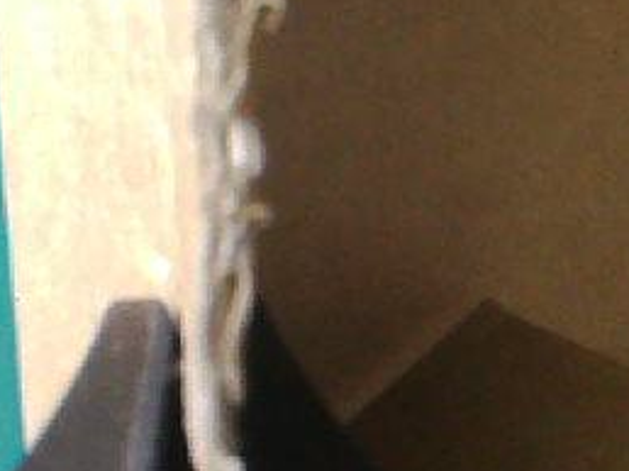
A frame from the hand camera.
The estimated depth of the spot at column 171, row 308 from the camera is 4.4 in.
The spot at column 154, row 450 sits 3.6 in from the camera.
Looking through the camera, the spot at column 171, row 357 is about 4.1 in away.
Looking through the camera, the spot at column 115, row 435 is about 3.6 in away.
A straight line from the spot at column 171, row 308 to the spot at column 115, row 435 would be 0.9 in long.
